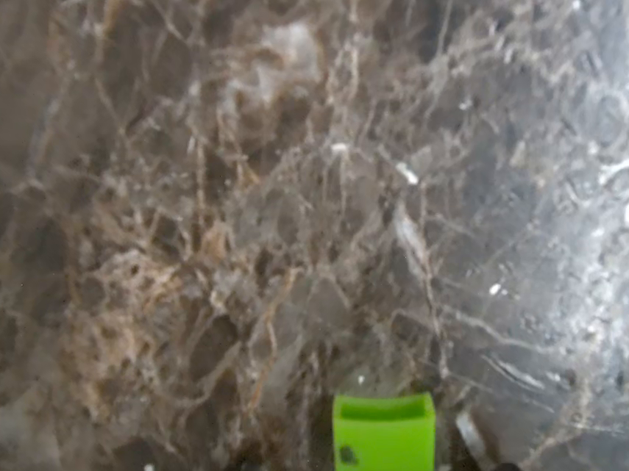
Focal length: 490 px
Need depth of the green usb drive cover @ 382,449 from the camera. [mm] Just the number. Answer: 89
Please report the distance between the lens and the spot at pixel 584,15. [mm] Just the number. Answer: 79
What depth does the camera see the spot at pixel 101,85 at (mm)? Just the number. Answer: 89
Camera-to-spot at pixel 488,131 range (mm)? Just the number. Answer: 84
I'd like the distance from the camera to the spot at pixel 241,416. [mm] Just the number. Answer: 100
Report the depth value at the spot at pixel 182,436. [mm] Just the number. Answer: 101
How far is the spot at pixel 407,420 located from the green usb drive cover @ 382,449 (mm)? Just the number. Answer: 7
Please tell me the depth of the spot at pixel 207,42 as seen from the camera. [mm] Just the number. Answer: 86
